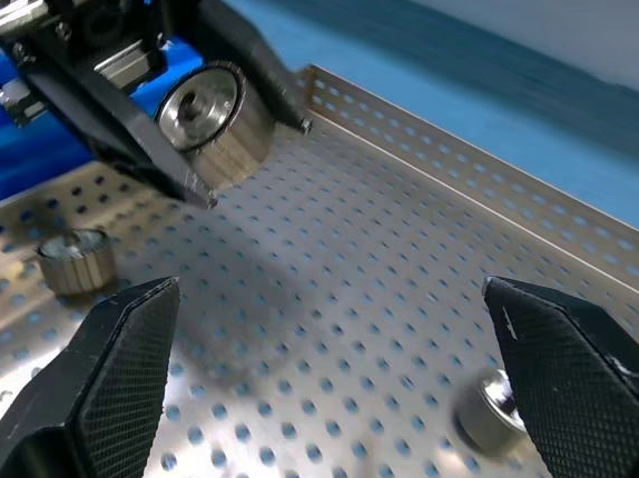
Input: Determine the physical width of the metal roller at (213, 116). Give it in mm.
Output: 36
